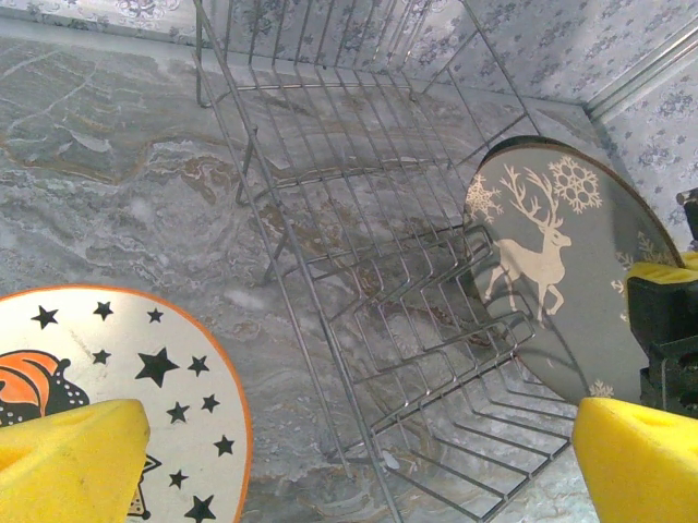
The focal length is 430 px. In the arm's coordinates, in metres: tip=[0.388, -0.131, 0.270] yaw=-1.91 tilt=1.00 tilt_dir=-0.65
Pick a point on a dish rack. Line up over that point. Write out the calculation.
Dish rack: at (360, 272)
Going straight down, the gripper lands at: (207, 462)
Error right in the image ≈ 0.120 m
Error up in the image ≈ 0.172 m
Image right, in the arm's axes = (cos(yaw), sin(yaw)) = (cos(-1.91), sin(-1.91)) = (-0.333, -0.943)
Image up, in the arm's axes = (-sin(yaw), cos(yaw)) = (0.943, -0.333)
Move = error right × image right + error up × image up = 0.120 × (-0.333, -0.943) + 0.172 × (0.943, -0.333) = (0.122, -0.170) m
Target = tip + move = (0.388, -0.131) + (0.122, -0.170) = (0.510, -0.301) m
Distance to move = √(0.122² + (-0.170)²) = 0.209 m
Lined up before moving (within 0.02 m)? 0.209 ≥ 0.02, so no
